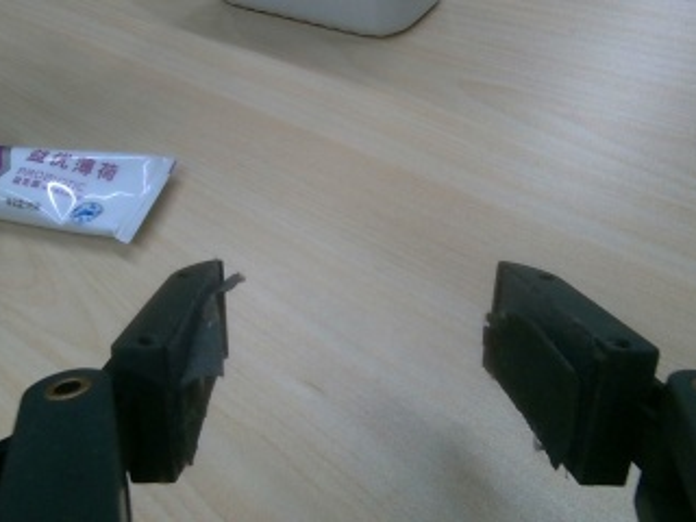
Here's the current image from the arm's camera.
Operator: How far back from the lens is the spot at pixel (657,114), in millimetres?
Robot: 207 millimetres, roughly.
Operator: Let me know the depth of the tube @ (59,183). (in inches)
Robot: It's 7.3 inches away.
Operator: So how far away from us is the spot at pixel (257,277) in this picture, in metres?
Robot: About 0.173 metres from the camera.
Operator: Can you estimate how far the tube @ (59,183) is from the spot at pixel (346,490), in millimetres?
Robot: Straight line: 161 millimetres.
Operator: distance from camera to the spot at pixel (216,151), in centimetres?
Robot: 21.8 centimetres from the camera.
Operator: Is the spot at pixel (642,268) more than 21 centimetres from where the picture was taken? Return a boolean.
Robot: false
